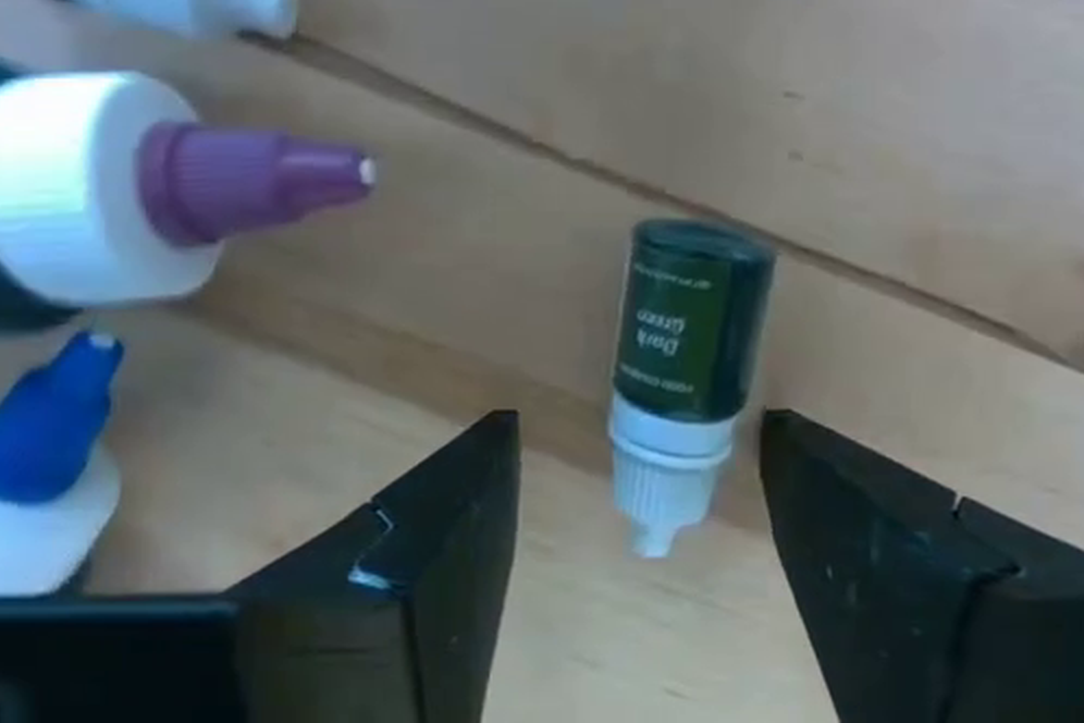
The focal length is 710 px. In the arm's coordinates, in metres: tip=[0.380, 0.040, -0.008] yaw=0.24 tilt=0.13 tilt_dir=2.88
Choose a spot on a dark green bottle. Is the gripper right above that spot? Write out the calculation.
Dark green bottle: at (693, 332)
Spot straight below the gripper: (659, 449)
Error right in the picture ~ 0.004 m
Error up in the picture ~ 0.024 m
Picture right, in the arm's axes = (cos(yaw), sin(yaw)) = (cos(0.24), sin(0.24)) = (0.971, 0.238)
Picture up, in the arm's axes = (-sin(yaw), cos(yaw)) = (-0.238, 0.971)
Move = error right * picture right + error up * picture up = 0.004 * (0.971, 0.238) + 0.024 * (-0.238, 0.971) = (-0.002, 0.024) m
Target = tip + move = (0.380, 0.040) + (-0.002, 0.024) = (0.378, 0.064) m
Distance to move = sqrt((-0.002)**2 + 0.024**2) = 0.024 m
Lined up (within 0.02 m)? 0.024 >= 0.02, so no
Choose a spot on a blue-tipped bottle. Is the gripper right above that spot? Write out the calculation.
Blue-tipped bottle: at (27, 451)
Spot straight below the gripper: (659, 449)
Error right in the picture ~ -0.082 m
Error up in the picture ~ 0.008 m
Picture right, in the arm's axes = (cos(yaw), sin(yaw)) = (cos(0.24), sin(0.24)) = (0.971, 0.238)
Picture up, in the arm's axes = (-sin(yaw), cos(yaw)) = (-0.238, 0.971)
Move = error right * picture right + error up * picture up = -0.082 * (0.971, 0.238) + 0.008 * (-0.238, 0.971) = (-0.082, -0.012) m
Target = tip + move = (0.380, 0.040) + (-0.082, -0.012) = (0.298, 0.028) m
Distance to move = sqrt((-0.082)**2 + (-0.012)**2) = 0.083 m
Lined up (within 0.02 m)? 0.083 >= 0.02, so no
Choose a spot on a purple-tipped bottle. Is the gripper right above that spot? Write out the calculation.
Purple-tipped bottle: at (90, 188)
Spot straight below the gripper: (659, 449)
Error right in the picture ~ -0.064 m
Error up in the picture ~ 0.041 m
Picture right, in the arm's axes = (cos(yaw), sin(yaw)) = (cos(0.24), sin(0.24)) = (0.971, 0.238)
Picture up, in the arm's axes = (-sin(yaw), cos(yaw)) = (-0.238, 0.971)
Move = error right * picture right + error up * picture up = -0.064 * (0.971, 0.238) + 0.041 * (-0.238, 0.971) = (-0.072, 0.025) m
Target = tip + move = (0.380, 0.040) + (-0.072, 0.025) = (0.308, 0.065) m
Distance to move = sqrt((-0.072)**2 + 0.025**2) = 0.076 m
Lined up (within 0.02 m)? 0.076 >= 0.02, so no
